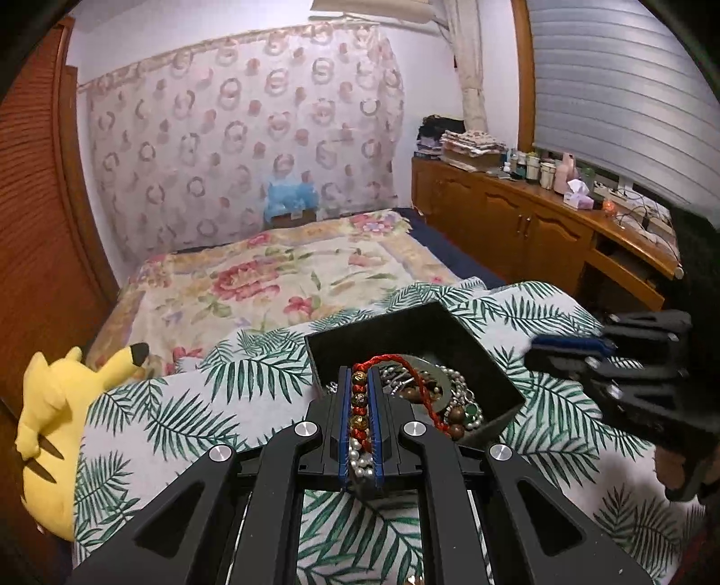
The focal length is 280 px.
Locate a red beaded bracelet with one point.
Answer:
(360, 405)

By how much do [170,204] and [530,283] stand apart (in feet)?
6.695

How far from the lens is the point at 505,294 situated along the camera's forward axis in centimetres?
34.8

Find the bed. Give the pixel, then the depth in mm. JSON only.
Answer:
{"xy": [270, 279], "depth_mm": 952}

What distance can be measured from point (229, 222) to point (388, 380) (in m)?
1.916

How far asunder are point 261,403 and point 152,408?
128 mm

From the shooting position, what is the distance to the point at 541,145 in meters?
1.292

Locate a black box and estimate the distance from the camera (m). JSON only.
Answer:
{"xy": [473, 356], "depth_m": 0.214}

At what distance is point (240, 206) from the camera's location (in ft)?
5.653

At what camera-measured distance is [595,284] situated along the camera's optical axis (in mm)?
1025

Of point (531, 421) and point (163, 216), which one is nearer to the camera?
point (531, 421)

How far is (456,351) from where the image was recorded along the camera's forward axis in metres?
0.235

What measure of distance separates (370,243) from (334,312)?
1.594 ft

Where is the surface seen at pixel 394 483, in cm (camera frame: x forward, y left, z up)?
(6.5, -1.0, -4.9)

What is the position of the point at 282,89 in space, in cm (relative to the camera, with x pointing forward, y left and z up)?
(136.8, 51.3, 143.8)

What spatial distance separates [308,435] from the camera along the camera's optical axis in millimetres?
74

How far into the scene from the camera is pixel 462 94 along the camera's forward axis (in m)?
1.515

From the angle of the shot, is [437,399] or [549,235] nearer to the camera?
[437,399]

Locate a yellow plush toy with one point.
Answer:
(59, 405)

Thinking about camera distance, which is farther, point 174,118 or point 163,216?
point 163,216

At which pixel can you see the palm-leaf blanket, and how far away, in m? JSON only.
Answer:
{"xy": [180, 405], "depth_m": 0.223}

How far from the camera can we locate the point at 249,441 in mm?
200
